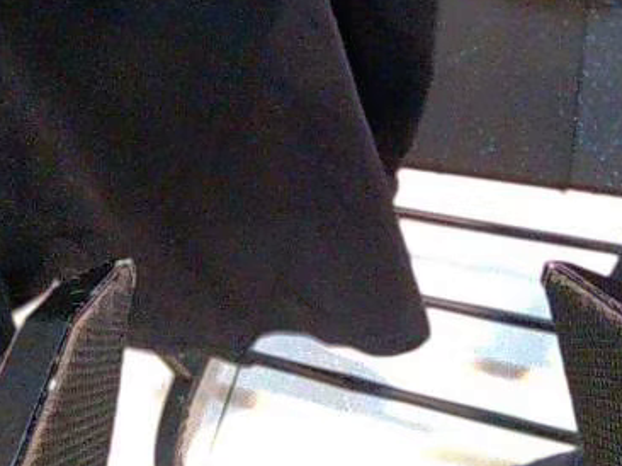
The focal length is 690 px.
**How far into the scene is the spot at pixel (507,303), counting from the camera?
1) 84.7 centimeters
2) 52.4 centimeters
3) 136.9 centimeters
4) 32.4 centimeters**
1)

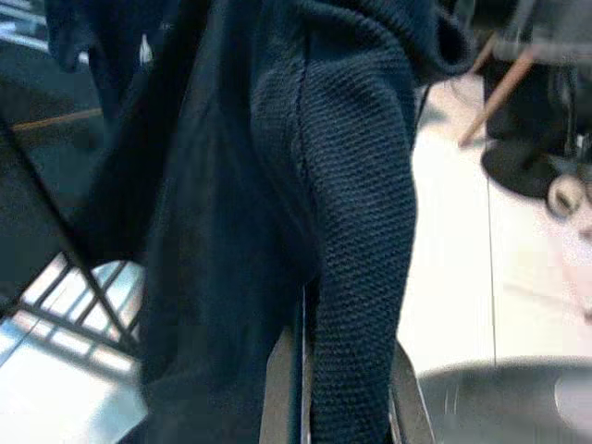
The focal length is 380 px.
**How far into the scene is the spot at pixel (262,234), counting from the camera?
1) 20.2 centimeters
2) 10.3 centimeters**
2)

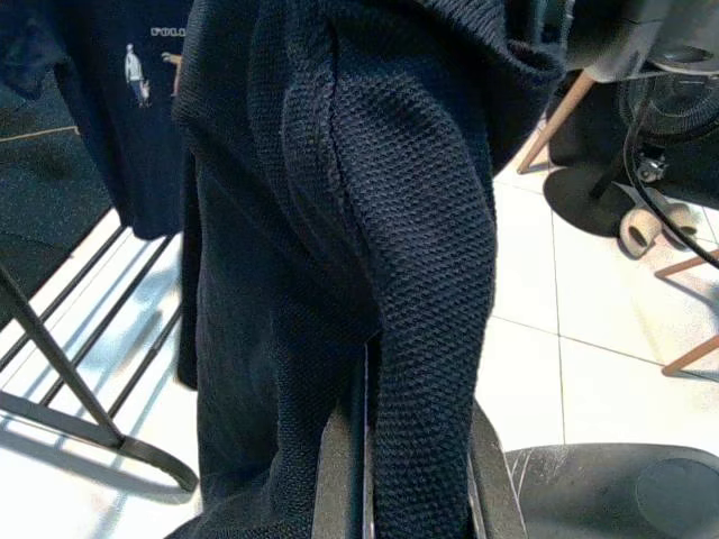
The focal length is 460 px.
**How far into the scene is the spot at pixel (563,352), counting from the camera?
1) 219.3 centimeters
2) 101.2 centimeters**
2)

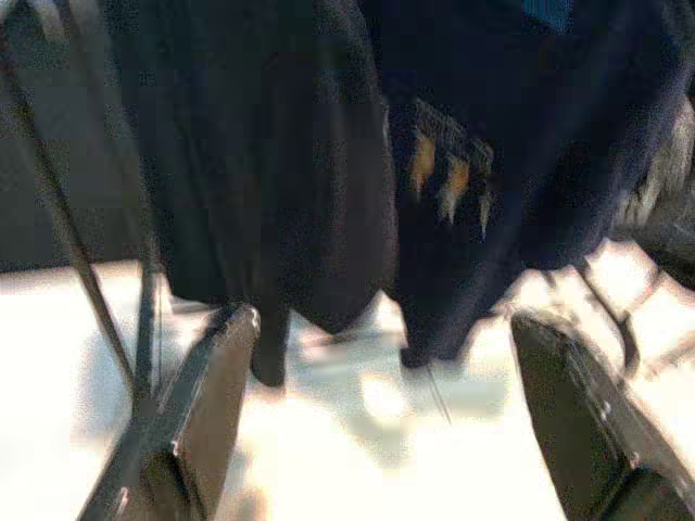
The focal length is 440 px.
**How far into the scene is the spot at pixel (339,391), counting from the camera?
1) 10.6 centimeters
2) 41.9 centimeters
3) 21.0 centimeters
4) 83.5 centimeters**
4)

